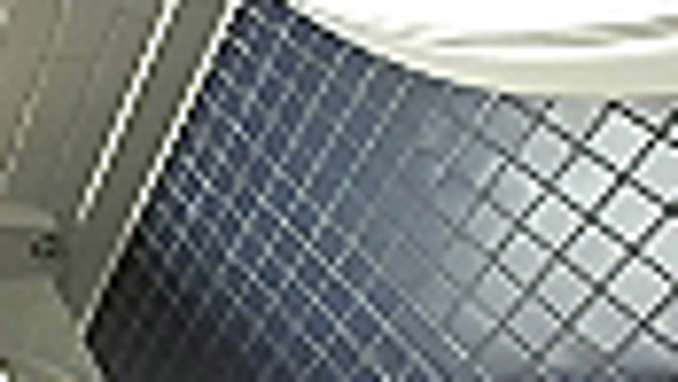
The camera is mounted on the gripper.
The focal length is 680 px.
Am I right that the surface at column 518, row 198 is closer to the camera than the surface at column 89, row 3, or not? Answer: yes
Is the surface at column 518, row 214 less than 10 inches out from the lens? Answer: no
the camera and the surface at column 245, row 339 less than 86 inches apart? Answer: yes
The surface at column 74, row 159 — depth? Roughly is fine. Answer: 40 inches
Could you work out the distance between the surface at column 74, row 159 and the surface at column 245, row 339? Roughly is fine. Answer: 15 inches
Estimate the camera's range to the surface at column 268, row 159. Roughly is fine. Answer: 39 inches
